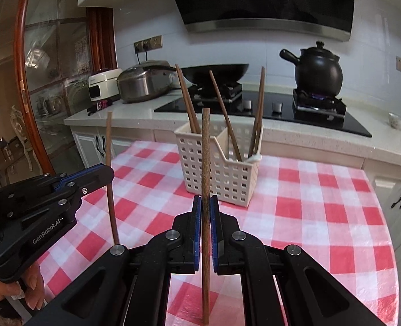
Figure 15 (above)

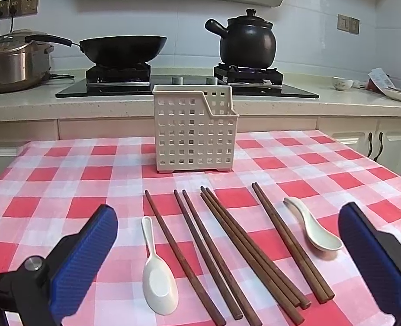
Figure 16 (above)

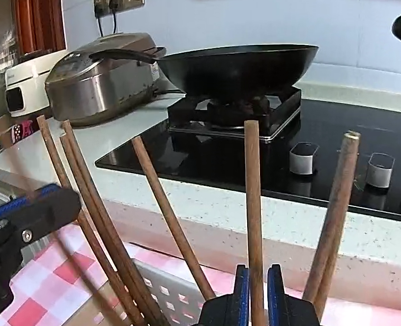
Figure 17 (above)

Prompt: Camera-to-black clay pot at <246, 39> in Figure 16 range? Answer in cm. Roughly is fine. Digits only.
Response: 82

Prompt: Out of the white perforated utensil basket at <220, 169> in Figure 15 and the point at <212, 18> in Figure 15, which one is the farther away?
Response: point at <212, 18> in Figure 15

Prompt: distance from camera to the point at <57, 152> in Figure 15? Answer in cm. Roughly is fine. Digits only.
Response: 103

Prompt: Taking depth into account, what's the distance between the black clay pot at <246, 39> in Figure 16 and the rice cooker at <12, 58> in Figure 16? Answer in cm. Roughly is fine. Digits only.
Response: 81

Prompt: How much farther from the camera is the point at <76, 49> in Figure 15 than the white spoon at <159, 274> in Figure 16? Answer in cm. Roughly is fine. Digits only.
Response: 66

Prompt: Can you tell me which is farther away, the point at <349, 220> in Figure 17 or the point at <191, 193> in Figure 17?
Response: point at <191, 193> in Figure 17

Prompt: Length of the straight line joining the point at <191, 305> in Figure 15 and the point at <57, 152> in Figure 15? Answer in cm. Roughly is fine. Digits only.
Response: 141

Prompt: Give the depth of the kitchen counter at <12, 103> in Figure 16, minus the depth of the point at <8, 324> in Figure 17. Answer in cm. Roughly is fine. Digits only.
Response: 25

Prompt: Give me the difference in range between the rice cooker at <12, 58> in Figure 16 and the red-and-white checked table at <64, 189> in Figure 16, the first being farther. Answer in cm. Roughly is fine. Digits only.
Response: 28

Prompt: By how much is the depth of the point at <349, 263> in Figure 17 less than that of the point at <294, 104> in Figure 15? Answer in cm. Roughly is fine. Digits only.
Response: 37

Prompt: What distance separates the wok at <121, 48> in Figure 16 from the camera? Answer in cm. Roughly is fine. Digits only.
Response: 73

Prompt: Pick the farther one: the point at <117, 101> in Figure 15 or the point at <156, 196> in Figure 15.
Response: point at <117, 101> in Figure 15

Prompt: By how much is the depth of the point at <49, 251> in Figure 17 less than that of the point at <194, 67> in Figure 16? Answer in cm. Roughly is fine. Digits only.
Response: 70

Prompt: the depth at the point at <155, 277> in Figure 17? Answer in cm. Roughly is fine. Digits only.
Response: 21

